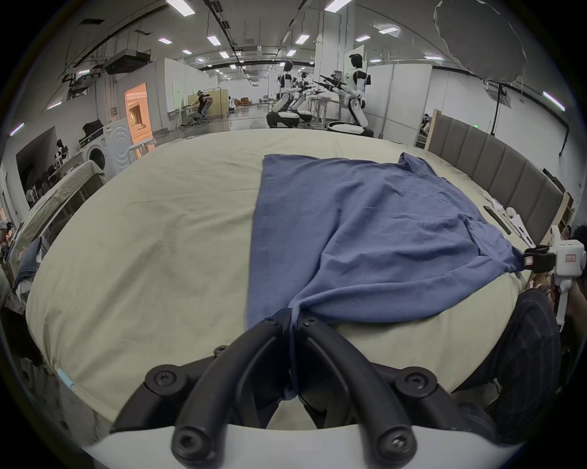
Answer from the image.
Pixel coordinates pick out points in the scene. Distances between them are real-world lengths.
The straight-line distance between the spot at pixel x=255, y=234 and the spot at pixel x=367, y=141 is 92.7 cm.
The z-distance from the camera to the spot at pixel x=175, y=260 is 18.4 cm.
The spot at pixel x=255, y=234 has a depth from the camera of 22.2 cm.
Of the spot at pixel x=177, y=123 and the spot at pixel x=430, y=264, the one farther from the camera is the spot at pixel x=177, y=123.
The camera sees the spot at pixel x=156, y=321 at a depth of 12.5 cm.
